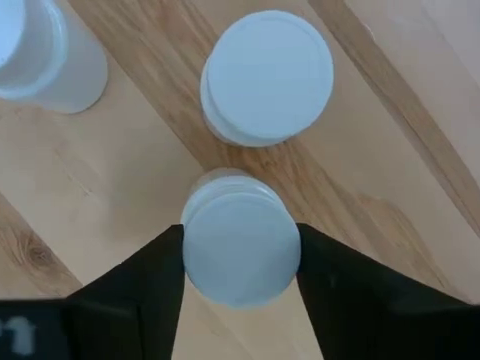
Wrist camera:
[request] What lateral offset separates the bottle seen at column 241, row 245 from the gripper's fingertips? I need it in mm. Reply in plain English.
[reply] 2 mm to the left.
